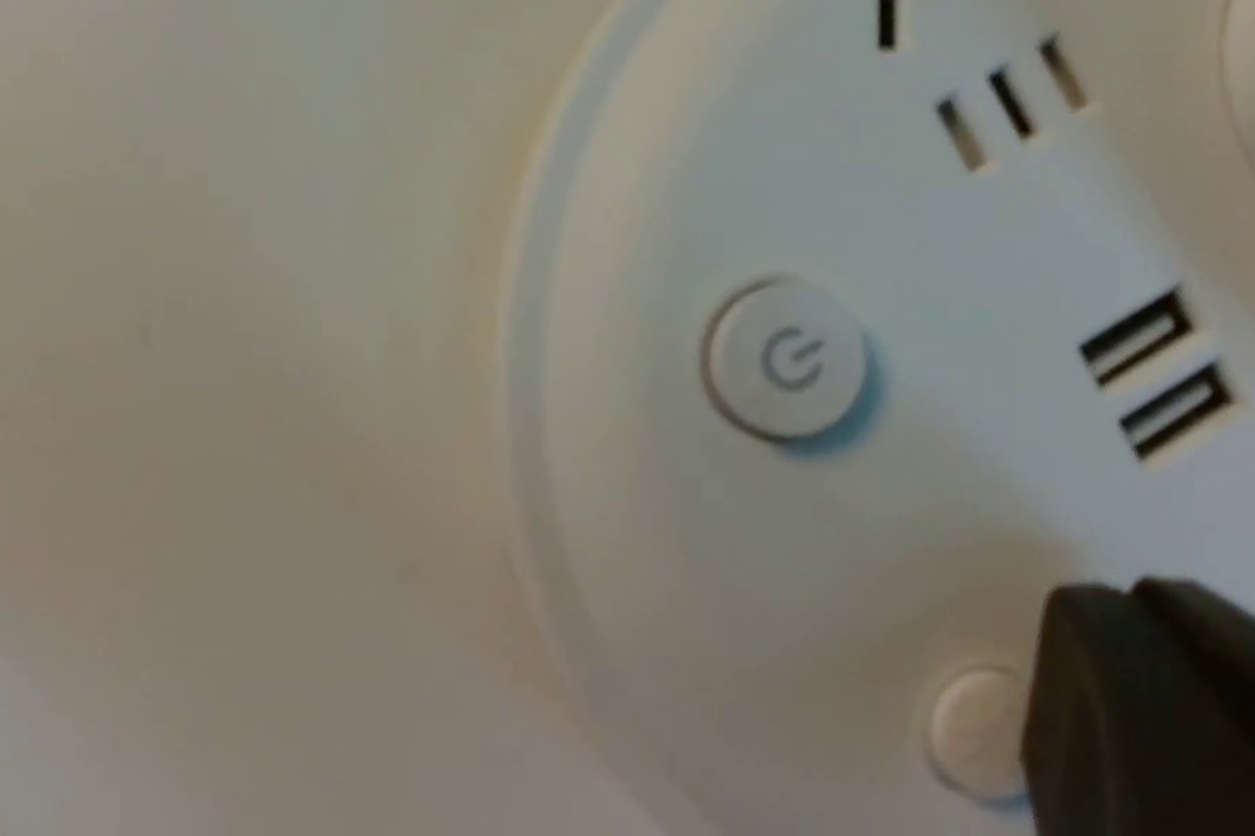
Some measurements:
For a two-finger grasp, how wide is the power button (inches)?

0.6 inches

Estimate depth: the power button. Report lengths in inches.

4.6 inches

